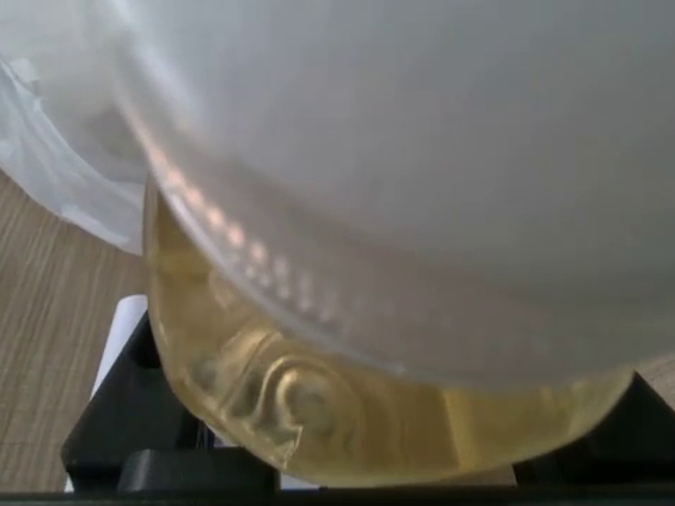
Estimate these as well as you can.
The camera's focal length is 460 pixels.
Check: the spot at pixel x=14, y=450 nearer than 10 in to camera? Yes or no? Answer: Yes.
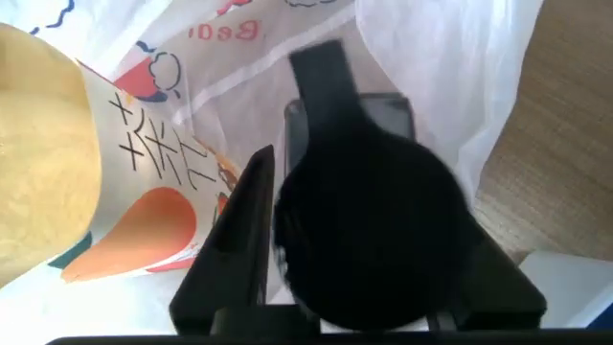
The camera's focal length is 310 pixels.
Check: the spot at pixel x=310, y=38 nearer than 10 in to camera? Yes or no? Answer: Yes.
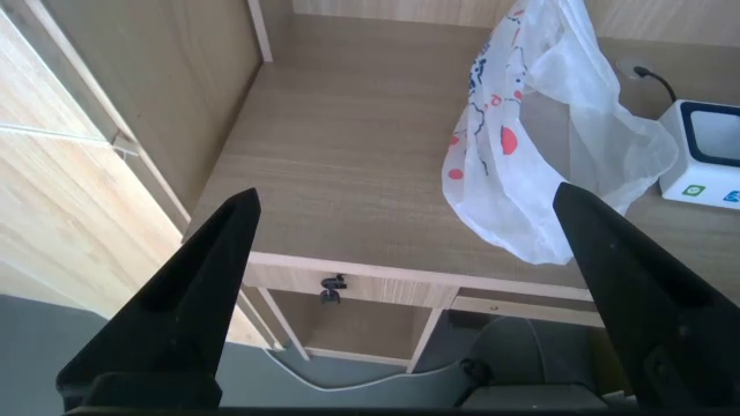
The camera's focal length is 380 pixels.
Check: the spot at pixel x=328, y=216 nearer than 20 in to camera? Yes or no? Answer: Yes.
